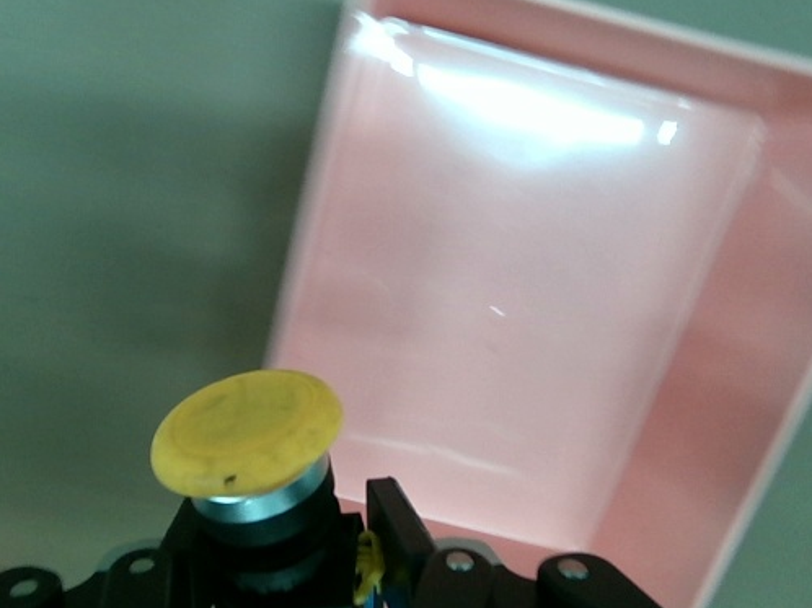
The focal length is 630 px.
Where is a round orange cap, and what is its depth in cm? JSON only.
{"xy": [248, 437], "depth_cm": 12.5}
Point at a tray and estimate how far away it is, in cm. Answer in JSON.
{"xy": [794, 372], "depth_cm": 29.4}
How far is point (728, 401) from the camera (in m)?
0.33
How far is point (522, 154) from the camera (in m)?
0.36
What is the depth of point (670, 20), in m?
0.34
